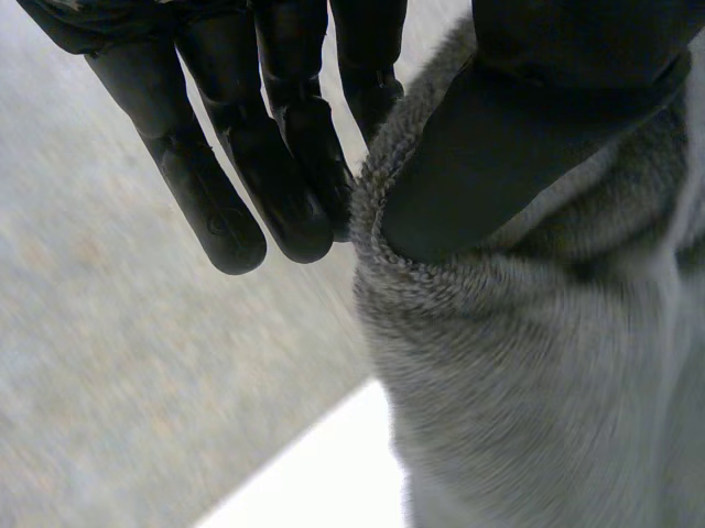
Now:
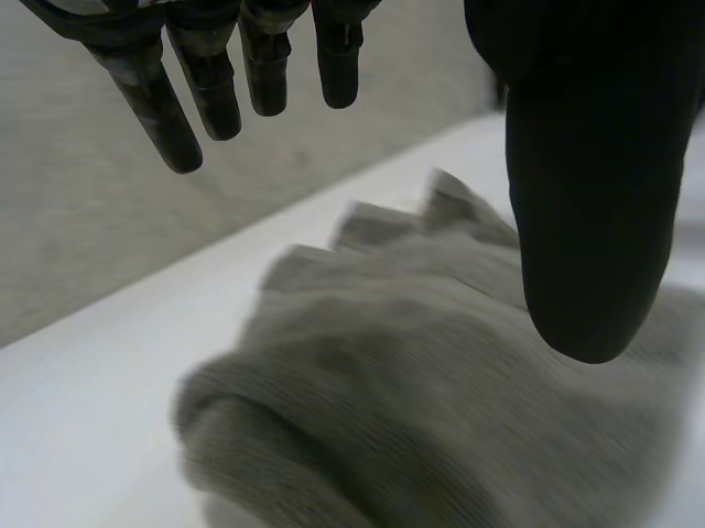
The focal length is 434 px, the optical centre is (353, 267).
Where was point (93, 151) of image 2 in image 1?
[265, 307]
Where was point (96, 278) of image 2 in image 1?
[282, 427]
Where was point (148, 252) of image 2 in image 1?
[323, 392]
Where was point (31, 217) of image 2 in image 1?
[223, 380]
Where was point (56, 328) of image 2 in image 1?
[257, 486]
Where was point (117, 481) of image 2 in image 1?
out of view
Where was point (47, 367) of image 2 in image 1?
out of view
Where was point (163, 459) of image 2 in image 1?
out of view
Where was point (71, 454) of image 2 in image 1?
out of view
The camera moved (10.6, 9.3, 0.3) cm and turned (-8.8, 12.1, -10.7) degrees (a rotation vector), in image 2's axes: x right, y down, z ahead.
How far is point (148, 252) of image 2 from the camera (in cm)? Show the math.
Match in image 1: (323, 392)
Lens distortion: small
Corrected for the turn = (323, 392) rotated by (8.8, -12.1, 10.7) degrees = (214, 310)
Shift in x = 214 − 148 = 66 px
Pixels from centre = 214 − 353 = -139 px
Depth = (focal length × move right − pixels from centre × move ahead) ÷ shift = (434 × 10.6 − (-139) × 0.3) ÷ 66 = (4600.4 − (-41.7)) ÷ 66 = 4642.1 ÷ 66 = 70.3 cm
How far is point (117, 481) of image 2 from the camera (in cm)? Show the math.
Match in image 1: out of view, so can't triangulate
Estimated depth ≈ 29.3 cm
